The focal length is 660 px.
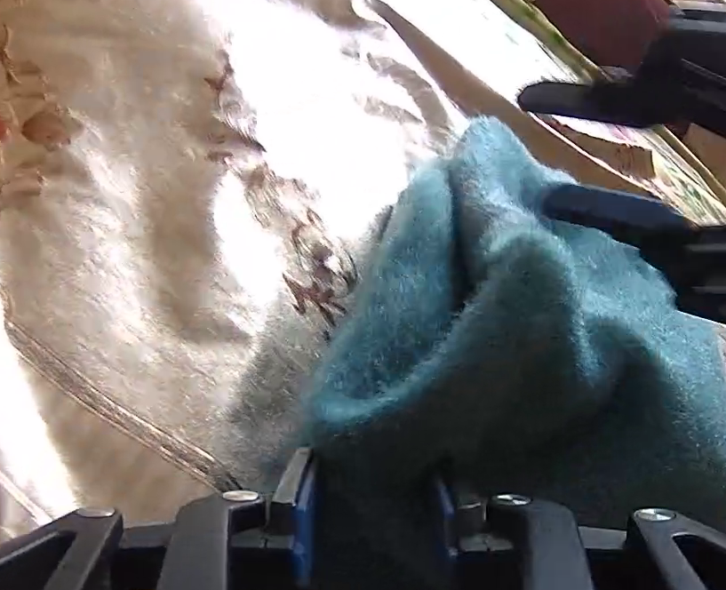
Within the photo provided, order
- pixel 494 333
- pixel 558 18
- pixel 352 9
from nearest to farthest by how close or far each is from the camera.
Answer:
1. pixel 494 333
2. pixel 352 9
3. pixel 558 18

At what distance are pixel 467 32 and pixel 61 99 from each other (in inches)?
25.64

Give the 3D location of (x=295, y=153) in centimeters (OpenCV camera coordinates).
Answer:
(-3.3, -6.8, 31.4)

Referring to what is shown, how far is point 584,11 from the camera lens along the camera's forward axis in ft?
6.145

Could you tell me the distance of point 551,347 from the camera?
0.153 meters

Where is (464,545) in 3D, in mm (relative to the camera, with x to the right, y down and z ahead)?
(16, 39, 98)

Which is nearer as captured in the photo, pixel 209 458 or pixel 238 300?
pixel 209 458

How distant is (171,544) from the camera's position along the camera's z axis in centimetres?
8.4

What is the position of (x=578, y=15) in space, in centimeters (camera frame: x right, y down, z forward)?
(67.3, -88.2, 187.8)

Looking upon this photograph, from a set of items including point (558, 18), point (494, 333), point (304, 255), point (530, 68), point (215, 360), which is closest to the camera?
point (494, 333)

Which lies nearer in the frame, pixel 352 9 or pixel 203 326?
pixel 203 326

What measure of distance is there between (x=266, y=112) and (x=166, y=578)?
272 millimetres

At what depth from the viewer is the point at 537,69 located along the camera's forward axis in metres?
0.907

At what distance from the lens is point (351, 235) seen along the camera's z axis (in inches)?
12.15

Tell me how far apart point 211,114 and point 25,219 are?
0.111m

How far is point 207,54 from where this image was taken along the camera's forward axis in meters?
0.319

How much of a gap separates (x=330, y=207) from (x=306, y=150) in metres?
0.036

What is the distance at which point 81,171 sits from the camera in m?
0.238

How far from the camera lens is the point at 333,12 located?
0.477 metres

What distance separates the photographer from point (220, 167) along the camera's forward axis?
27.6 cm

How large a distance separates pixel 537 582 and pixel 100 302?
173 mm

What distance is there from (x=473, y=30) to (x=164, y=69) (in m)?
0.627

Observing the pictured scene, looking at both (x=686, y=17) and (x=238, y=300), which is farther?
(x=238, y=300)
